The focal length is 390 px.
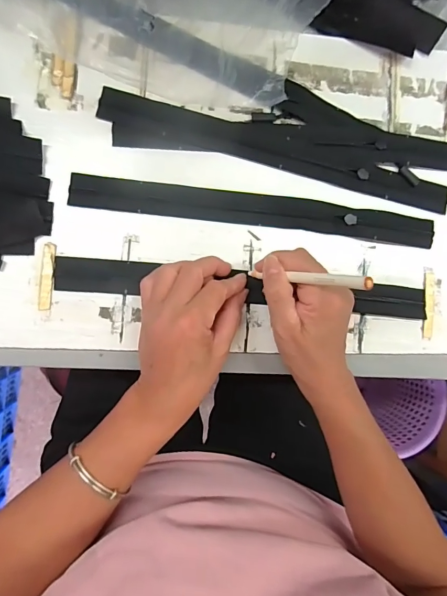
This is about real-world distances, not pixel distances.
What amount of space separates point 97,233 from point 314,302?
0.656 ft

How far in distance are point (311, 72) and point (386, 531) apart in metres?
0.42

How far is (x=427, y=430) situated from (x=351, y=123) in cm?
76.5

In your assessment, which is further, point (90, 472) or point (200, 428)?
point (200, 428)

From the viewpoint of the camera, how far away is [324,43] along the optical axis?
37.8cm

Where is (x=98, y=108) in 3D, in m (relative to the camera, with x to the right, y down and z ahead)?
(-0.114, -0.174, 0.346)

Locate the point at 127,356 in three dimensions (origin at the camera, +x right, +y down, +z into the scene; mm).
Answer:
(-89, 53, 363)

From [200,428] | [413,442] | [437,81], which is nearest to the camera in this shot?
[437,81]

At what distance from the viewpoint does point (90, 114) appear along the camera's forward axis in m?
0.35

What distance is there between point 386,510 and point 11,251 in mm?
385

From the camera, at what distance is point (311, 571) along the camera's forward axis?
0.924 feet

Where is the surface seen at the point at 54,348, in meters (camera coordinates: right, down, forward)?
(-0.149, 0.044, 0.346)

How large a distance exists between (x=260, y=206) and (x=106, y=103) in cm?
17.1

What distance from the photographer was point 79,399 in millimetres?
484

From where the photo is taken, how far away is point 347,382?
0.34m

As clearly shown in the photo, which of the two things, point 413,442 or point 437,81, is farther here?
point 413,442

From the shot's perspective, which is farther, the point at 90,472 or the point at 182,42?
the point at 90,472

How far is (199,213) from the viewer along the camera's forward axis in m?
0.36

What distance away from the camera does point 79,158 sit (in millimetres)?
344

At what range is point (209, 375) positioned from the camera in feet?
1.06

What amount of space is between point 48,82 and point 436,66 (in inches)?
15.26

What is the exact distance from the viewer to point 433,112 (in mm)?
398

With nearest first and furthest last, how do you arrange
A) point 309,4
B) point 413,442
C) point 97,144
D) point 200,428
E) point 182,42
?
point 182,42, point 309,4, point 97,144, point 200,428, point 413,442
